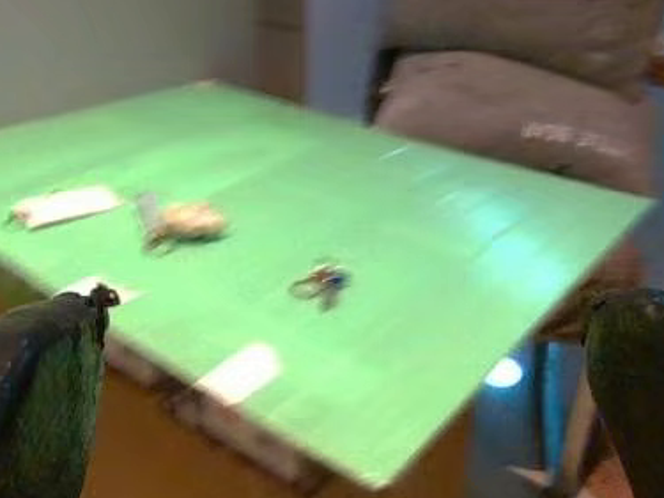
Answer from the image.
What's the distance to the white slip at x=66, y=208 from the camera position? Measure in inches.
~24.6 in

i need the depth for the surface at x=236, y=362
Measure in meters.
~0.456 m

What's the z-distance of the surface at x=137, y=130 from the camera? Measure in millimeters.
~817 mm

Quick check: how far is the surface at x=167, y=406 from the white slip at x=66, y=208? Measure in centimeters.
~24.7 cm

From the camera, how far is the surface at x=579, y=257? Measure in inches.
~22.9 in

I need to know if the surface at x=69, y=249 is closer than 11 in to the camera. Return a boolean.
false

